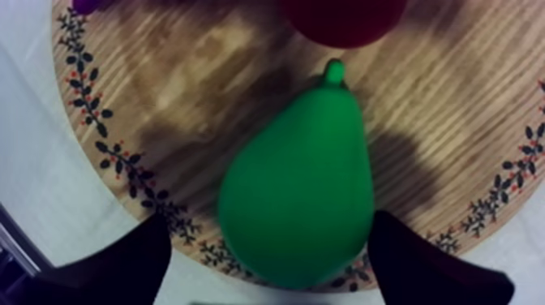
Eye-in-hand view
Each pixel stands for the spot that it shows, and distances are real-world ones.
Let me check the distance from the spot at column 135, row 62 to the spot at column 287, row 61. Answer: The distance separating the spot at column 135, row 62 and the spot at column 287, row 61 is roughly 7.8 centimeters.
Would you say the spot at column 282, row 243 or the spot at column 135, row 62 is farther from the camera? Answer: When the spot at column 282, row 243 and the spot at column 135, row 62 are compared by camera distance, the farther is the spot at column 135, row 62.
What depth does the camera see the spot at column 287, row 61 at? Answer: Seen from the camera, the spot at column 287, row 61 lies at a depth of 14.4 centimeters.
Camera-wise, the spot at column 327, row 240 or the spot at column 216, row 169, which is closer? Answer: Comparing the spot at column 327, row 240 and the spot at column 216, row 169, the smaller distance from the camera belongs to the spot at column 327, row 240.
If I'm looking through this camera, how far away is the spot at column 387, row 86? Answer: The distance from the camera to the spot at column 387, row 86 is 14.5 centimeters.
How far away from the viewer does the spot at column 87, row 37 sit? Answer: In camera coordinates, the spot at column 87, row 37 has a depth of 14.0 centimeters.
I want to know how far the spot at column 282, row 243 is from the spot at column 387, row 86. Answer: The real-world distance between the spot at column 282, row 243 and the spot at column 387, row 86 is approximately 8.9 centimeters.
